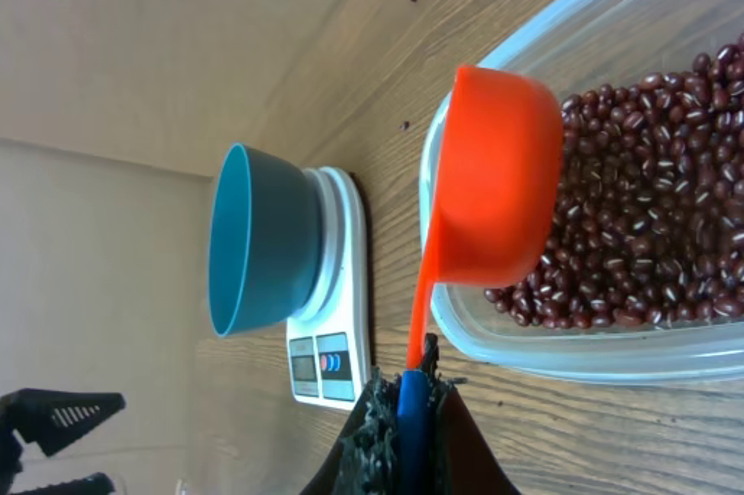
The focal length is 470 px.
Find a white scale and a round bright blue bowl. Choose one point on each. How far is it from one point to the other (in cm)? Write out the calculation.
White scale: pixel (328, 326), depth ≈ 40.6 cm
Round bright blue bowl: pixel (266, 225), depth ≈ 34.7 cm
Offset in the image plane ≈ 9.3 cm
Depth offset = 40.6 - 34.7 = 5.9 cm
Straight-line distance = sqrt(offset in the image plane^2 + depth offset^2) = sqrt(9.3^2 + 5.9^2) = 11.0 cm
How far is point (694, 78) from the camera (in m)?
0.164
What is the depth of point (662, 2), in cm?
15.1
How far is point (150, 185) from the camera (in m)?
1.092
